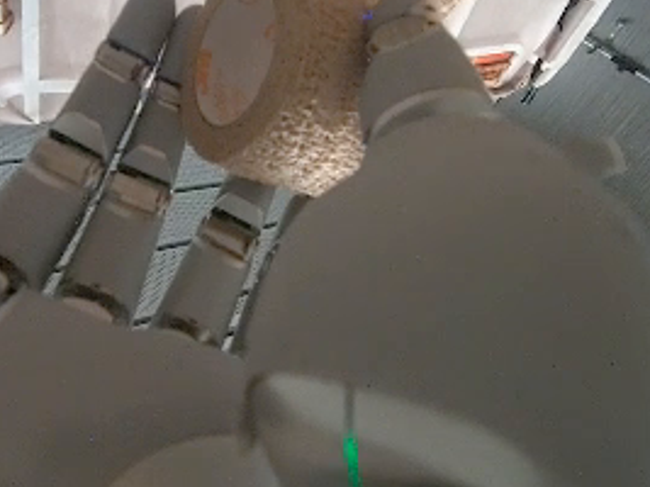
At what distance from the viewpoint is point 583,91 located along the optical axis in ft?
6.943

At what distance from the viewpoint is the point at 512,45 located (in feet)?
3.592

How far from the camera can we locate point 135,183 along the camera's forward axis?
116 mm

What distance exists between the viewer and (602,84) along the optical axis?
2071mm

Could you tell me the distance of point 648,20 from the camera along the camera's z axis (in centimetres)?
193.8

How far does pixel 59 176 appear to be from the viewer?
3.80 inches

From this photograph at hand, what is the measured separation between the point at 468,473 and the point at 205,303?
0.083 meters

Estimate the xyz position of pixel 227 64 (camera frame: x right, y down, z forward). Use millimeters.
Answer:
(-23, -38, 119)

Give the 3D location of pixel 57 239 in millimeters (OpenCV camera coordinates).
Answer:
(-49, 0, 93)

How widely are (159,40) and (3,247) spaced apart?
0.064m

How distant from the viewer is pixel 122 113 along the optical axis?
111 millimetres

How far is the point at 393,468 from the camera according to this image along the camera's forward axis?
2.08 inches

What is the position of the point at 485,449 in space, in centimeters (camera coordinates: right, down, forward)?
(1.3, 1.6, 5.1)

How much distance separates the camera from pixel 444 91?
0.285 feet

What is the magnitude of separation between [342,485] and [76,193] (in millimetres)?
72
